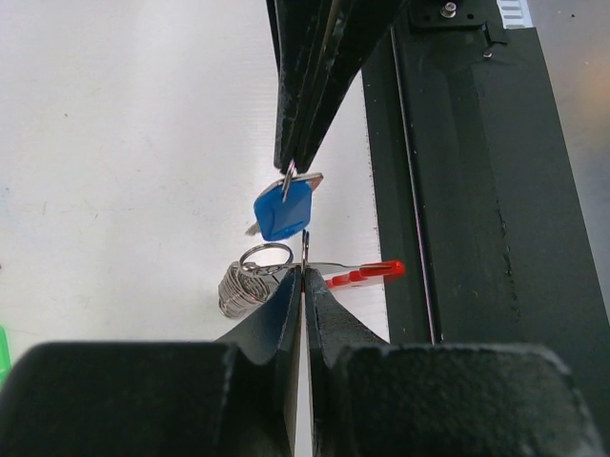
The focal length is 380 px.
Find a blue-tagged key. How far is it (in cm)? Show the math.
Location: (283, 212)
Opposite edges: (258, 196), (310, 212)
Size in pixels = sqrt((310 - 258)^2 + (212 - 196)^2) = 54 px
Real size: about 2.1 cm
Depth = focal length * real size / size in pixels = 380 * 2.1 / 54 = 14.8 cm
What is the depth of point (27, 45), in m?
0.336
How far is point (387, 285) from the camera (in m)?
0.290
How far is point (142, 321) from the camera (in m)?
0.277
